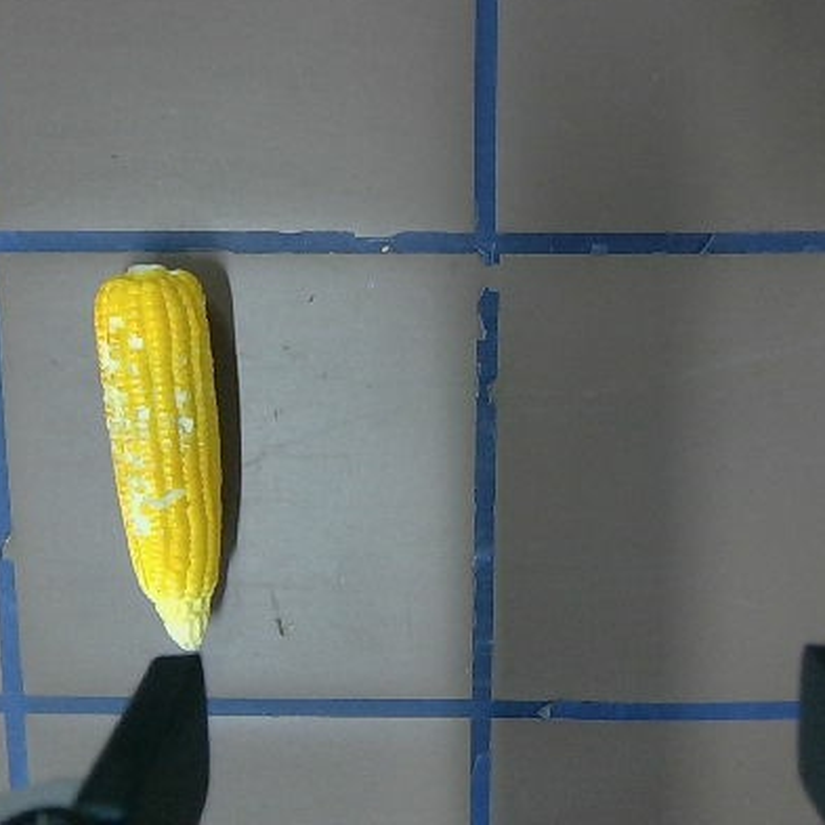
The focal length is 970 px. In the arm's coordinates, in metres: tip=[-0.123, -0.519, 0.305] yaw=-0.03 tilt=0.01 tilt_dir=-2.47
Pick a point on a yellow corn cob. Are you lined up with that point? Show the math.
Yellow corn cob: at (154, 353)
Where the gripper would land: (453, 366)
Offset right in the picture ≈ -0.135 m
Offset up in the picture ≈ 0.014 m
Picture right, in the arm's axes = (cos(yaw), sin(yaw)) = (cos(-0.03), sin(-0.03)) = (1.000, -0.030)
Picture up, in the arm's axes = (-sin(yaw), cos(yaw)) = (0.030, 1.000)
Move = offset right × picture right + offset up × picture up = -0.135 × (1.000, -0.030) + 0.014 × (0.030, 1.000) = (-0.135, 0.018) m
New position = tip + move = (-0.123, -0.519) + (-0.135, 0.018) = (-0.258, -0.501) m
Length of the move = √((-0.135)² + 0.018²) = 0.136 m
Lined up (within 0.02 m)? 0.136 ≥ 0.02, so no
